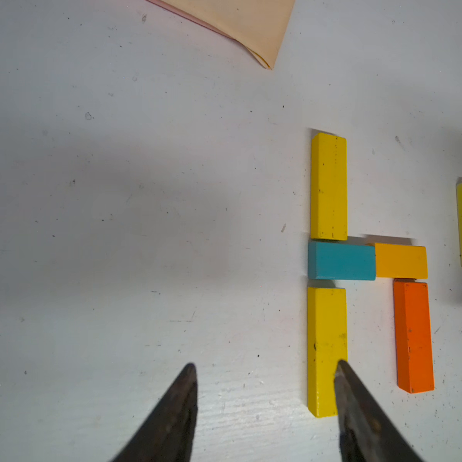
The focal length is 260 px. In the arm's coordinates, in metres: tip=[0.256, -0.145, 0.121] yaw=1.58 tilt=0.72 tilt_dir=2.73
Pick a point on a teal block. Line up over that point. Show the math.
Teal block: at (341, 260)
Spot straight below the gripper: (215, 323)
Error right in the picture: about 0.102 m
Error up in the picture: about 0.044 m
Picture right, in the arm's axes = (cos(yaw), sin(yaw)) = (cos(1.58), sin(1.58)) = (-0.009, 1.000)
Picture up, in the arm's axes = (-sin(yaw), cos(yaw)) = (-1.000, -0.009)
Move = error right * picture right + error up * picture up = 0.102 * (-0.009, 1.000) + 0.044 * (-1.000, -0.009) = (-0.045, 0.102) m
Target = tip + move = (0.256, -0.145) + (-0.045, 0.102) = (0.211, -0.043) m
Length of the move = sqrt((-0.045)^2 + 0.102^2) = 0.111 m
Lined up before moving (within 0.02 m)? 0.111 >= 0.02, so no
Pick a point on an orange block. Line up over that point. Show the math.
Orange block: at (412, 335)
Spot straight below the gripper: (215, 323)
Error right in the picture: about 0.176 m
Error up in the picture: about -0.019 m
Picture right, in the arm's axes = (cos(yaw), sin(yaw)) = (cos(1.58), sin(1.58)) = (-0.009, 1.000)
Picture up, in the arm's axes = (-sin(yaw), cos(yaw)) = (-1.000, -0.009)
Move = error right * picture right + error up * picture up = 0.176 * (-0.009, 1.000) + (-0.019) * (-1.000, -0.009) = (0.017, 0.176) m
Target = tip + move = (0.256, -0.145) + (0.017, 0.176) = (0.273, 0.031) m
Length of the move = sqrt(0.017^2 + 0.176^2) = 0.177 m
Lined up before moving (within 0.02 m)? 0.177 >= 0.02, so no
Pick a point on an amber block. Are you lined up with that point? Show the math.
Amber block: at (400, 260)
Spot straight below the gripper: (215, 323)
Error right in the picture: about 0.168 m
Error up in the picture: about 0.044 m
Picture right, in the arm's axes = (cos(yaw), sin(yaw)) = (cos(1.58), sin(1.58)) = (-0.009, 1.000)
Picture up, in the arm's axes = (-sin(yaw), cos(yaw)) = (-1.000, -0.009)
Move = error right * picture right + error up * picture up = 0.168 * (-0.009, 1.000) + 0.044 * (-1.000, -0.009) = (-0.046, 0.168) m
Target = tip + move = (0.256, -0.145) + (-0.046, 0.168) = (0.210, 0.023) m
Length of the move = sqrt((-0.046)^2 + 0.168^2) = 0.174 m
Lined up (within 0.02 m)? 0.174 >= 0.02, so no
